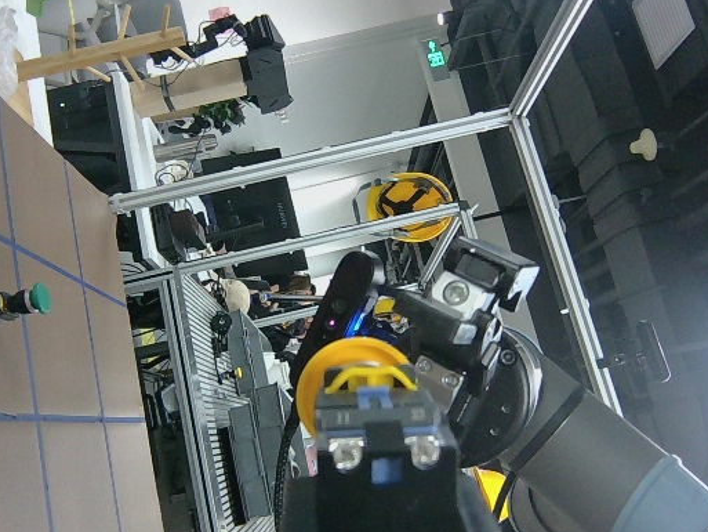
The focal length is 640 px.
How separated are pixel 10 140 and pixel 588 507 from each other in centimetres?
91.1

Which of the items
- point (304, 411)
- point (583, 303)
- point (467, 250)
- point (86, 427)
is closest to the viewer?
point (304, 411)

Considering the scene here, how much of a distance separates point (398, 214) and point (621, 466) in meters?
1.731

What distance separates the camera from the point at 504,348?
30.8 cm

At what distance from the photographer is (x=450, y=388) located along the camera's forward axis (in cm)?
24.5

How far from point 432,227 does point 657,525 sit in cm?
169.8

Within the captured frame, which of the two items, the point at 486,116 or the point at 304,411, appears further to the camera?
the point at 486,116

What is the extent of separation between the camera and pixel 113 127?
2.086 m

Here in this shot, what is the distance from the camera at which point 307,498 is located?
0.470 ft

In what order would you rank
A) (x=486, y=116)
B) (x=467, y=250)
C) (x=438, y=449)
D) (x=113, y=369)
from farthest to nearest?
1. (x=486, y=116)
2. (x=113, y=369)
3. (x=467, y=250)
4. (x=438, y=449)

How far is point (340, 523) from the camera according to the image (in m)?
0.129

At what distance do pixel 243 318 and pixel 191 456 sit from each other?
0.914 metres

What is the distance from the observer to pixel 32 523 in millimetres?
742

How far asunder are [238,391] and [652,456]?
2.021 m

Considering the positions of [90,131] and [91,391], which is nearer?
[91,391]

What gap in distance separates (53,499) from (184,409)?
3.344 ft

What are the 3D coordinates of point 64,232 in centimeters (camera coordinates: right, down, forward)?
(-48.9, -5.6, 106.5)

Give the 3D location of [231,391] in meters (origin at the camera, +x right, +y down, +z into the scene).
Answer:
(-0.432, 0.442, 2.223)

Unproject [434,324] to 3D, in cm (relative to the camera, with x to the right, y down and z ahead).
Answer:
(3.0, 2.2, 24.3)

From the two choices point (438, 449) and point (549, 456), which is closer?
point (438, 449)

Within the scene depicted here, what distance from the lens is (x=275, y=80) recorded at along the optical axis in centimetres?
224.4

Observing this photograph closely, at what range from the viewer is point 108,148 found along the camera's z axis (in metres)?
2.096

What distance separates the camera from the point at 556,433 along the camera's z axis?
1.315ft
